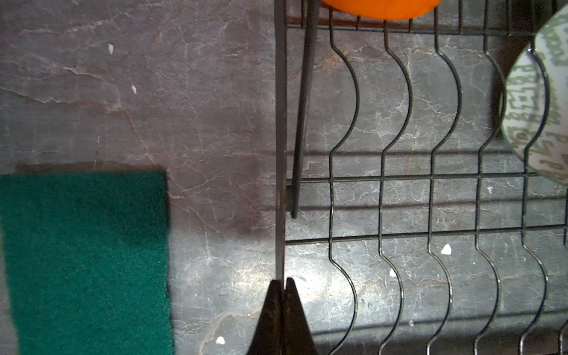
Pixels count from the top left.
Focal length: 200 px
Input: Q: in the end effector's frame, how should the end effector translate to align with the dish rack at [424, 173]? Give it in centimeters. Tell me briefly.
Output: About 11.5 centimeters to the right and 1.9 centimeters up.
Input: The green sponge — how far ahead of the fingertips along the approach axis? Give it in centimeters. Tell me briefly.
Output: That'd be 4.6 centimeters.
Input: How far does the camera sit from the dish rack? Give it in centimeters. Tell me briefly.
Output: I'd say 15.8 centimeters.
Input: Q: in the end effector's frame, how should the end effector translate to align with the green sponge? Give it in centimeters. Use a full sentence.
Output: Move the gripper 13.0 centimeters to the left and 0.1 centimeters up.
